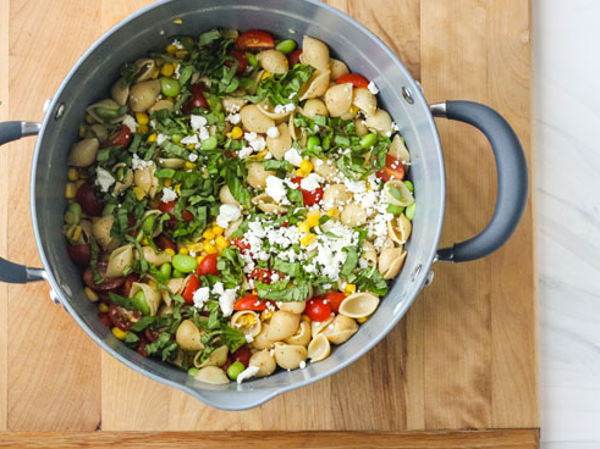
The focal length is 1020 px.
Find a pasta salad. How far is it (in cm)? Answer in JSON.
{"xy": [237, 203], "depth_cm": 70.8}
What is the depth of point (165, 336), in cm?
68.6
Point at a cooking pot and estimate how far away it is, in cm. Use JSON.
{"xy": [280, 22], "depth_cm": 68.8}
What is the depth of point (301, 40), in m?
0.700
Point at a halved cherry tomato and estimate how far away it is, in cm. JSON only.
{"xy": [253, 303], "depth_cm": 69.5}
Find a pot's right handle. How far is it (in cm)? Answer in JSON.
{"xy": [505, 181], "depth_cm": 62.2}
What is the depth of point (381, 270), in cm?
68.3
